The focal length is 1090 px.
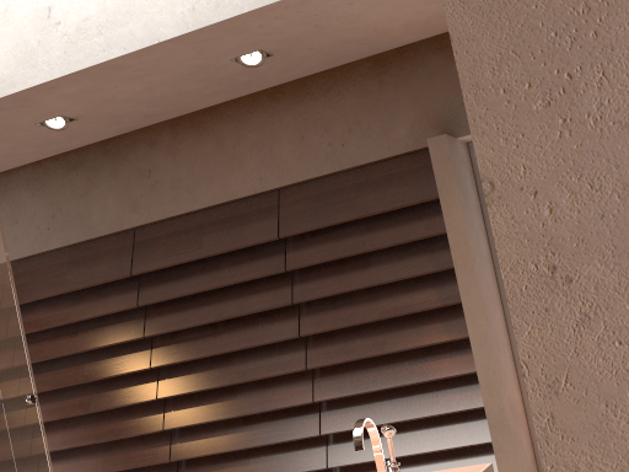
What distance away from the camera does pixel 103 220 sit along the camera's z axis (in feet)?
21.8

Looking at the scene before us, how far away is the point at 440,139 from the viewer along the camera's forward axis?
567 cm

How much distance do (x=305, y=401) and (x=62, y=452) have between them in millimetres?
1741

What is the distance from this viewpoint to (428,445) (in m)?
5.86

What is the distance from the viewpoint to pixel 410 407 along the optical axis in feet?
19.4

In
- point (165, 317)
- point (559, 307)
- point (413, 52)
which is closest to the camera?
point (559, 307)

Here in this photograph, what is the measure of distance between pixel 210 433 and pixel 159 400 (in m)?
0.41

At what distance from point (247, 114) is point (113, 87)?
3.85 feet

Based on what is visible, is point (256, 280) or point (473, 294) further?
point (256, 280)

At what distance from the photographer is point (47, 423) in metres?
6.82

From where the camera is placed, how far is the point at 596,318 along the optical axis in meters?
0.98

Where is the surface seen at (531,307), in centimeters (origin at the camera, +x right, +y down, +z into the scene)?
(20, 7, 100)

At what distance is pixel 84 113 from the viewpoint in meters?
5.68

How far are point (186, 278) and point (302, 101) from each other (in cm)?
124

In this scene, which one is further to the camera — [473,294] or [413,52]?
[413,52]

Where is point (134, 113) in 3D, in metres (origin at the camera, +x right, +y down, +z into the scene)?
(-0.97, -0.66, 5.92)

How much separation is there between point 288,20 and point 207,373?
2367 millimetres

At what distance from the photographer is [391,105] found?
6.02m

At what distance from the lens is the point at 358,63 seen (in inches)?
240

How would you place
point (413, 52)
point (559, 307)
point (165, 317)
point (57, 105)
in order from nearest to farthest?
point (559, 307), point (57, 105), point (413, 52), point (165, 317)

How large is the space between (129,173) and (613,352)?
5.81m

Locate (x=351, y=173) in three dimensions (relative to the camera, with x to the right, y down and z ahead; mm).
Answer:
(208, -345, 6171)

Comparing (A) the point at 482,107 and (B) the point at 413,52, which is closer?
(A) the point at 482,107
